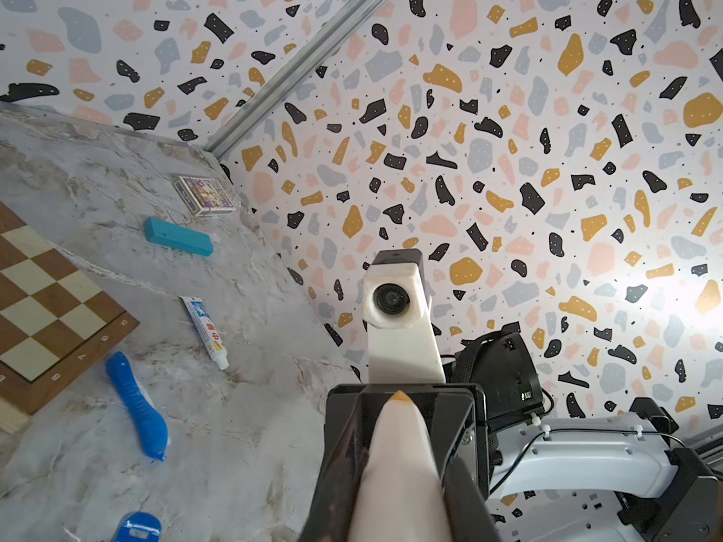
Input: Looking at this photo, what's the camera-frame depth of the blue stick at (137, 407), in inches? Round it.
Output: 15 inches or so.
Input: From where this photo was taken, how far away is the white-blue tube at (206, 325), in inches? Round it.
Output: Looks like 19 inches.
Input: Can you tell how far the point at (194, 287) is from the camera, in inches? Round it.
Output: Looks like 21 inches.
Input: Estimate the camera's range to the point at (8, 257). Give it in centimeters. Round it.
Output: Roughly 34 centimeters.
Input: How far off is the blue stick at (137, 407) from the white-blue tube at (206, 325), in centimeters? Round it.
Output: Roughly 13 centimeters.
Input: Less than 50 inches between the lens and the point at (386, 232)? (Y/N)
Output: Y.
